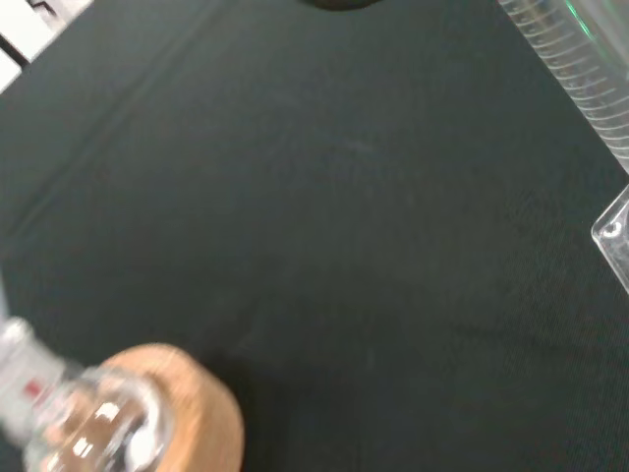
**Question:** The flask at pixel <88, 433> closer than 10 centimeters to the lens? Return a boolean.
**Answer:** False

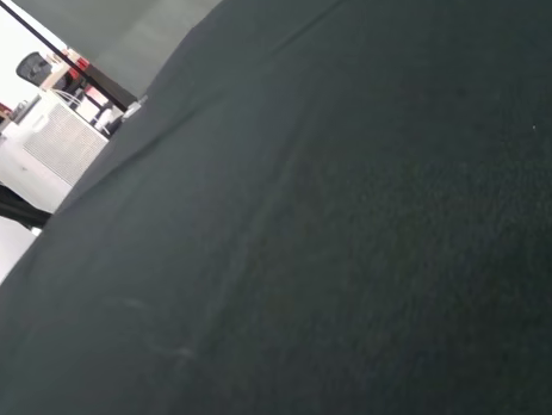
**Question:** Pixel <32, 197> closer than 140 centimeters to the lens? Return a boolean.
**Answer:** False

